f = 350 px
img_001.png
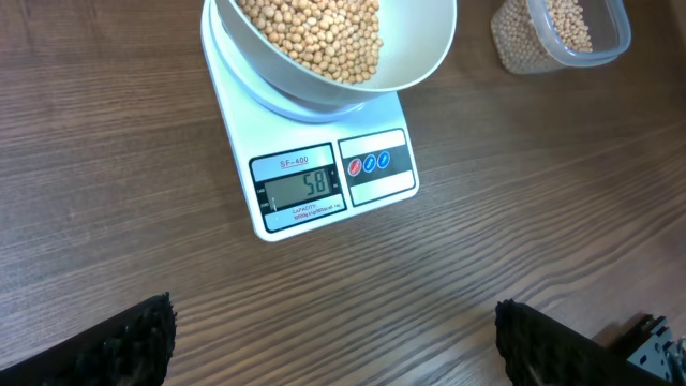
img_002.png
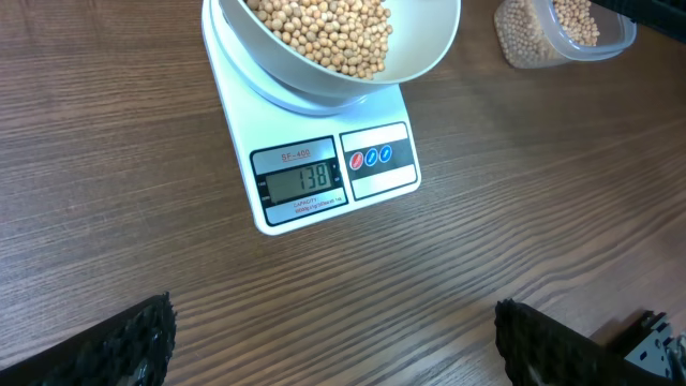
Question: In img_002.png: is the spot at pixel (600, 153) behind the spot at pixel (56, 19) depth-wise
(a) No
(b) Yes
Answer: b

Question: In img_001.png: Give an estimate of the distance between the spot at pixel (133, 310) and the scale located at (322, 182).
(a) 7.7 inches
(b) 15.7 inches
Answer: a

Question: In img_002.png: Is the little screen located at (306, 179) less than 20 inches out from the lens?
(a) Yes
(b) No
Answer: a

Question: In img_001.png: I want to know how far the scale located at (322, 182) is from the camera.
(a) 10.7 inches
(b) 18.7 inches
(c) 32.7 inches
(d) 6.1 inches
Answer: a

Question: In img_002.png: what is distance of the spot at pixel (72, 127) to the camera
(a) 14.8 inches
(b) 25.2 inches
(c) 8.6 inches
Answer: c

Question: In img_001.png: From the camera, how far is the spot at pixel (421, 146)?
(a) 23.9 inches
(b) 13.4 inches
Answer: b

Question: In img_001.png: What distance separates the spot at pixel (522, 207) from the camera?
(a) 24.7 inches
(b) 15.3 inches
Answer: b

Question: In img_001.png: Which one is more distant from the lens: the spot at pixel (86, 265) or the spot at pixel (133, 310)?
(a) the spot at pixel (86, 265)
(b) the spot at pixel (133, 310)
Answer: a

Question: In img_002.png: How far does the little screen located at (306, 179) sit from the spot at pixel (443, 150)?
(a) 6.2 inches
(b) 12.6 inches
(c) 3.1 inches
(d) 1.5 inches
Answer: a

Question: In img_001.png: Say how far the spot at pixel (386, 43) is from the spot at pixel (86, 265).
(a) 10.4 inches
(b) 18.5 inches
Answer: a

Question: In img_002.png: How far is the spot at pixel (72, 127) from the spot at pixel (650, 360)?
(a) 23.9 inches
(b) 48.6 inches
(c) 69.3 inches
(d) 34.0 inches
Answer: a

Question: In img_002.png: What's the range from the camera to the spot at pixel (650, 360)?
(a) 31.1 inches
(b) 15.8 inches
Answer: b

